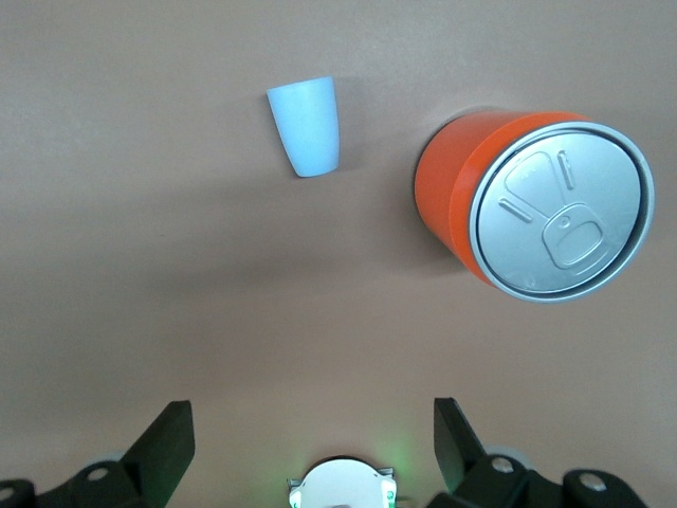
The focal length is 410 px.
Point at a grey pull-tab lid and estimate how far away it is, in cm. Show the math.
Pixel: (563, 211)
Edge pixels: (474, 255), (648, 168)
Apparent size = sqrt((648 - 474)**2 + (255 - 168)**2) = 195 px
Real size ~ 16.3 cm
Distance from the camera = focal length * real size / apparent size = 410 * 16.3 / 195 = 34.3 cm
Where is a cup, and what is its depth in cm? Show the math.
Pixel: (304, 105)
Edge pixels: (299, 82), (321, 174)
Apparent size = sqrt((321 - 299)**2 + (174 - 82)**2) = 95 px
Real size ~ 10.5 cm
Distance from the camera = focal length * real size / apparent size = 410 * 10.5 / 95 = 45.3 cm
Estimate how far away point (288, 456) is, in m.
0.70
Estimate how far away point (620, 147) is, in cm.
34.5
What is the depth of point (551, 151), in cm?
34.2
